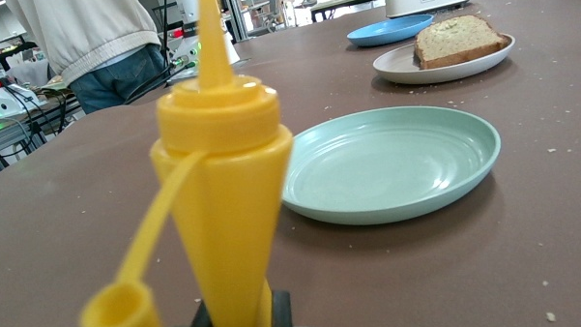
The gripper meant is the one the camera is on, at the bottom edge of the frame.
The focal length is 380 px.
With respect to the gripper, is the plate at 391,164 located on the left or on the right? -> In the photo, the plate at 391,164 is found to the right of the gripper.
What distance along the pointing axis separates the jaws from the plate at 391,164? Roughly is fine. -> The approach depth from the fingertips to the plate at 391,164 is about 19 cm.
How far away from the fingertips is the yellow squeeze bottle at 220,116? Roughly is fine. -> The gap from the gripper tips to the yellow squeeze bottle at 220,116 is around 11 cm.
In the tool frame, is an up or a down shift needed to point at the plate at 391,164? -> To aim directly at the plate at 391,164, the end effector must shift, in its own frame, up.
